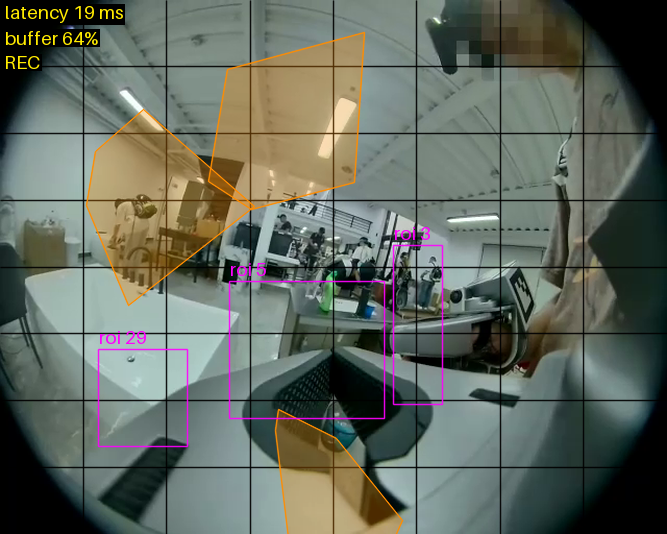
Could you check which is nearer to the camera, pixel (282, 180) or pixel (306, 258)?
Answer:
Pixel (282, 180), it seems.
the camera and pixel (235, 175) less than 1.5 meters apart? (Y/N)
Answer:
N.
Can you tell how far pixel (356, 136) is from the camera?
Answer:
It's 1.9 meters away.
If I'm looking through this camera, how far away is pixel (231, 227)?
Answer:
It's about 3.2 meters away.
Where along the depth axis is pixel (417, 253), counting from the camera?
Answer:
Pixel (417, 253) sits about 5.0 meters away.
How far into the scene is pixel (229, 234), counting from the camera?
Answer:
Somewhere near 3.2 meters.
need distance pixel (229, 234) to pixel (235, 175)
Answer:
Roughly 1.7 meters.
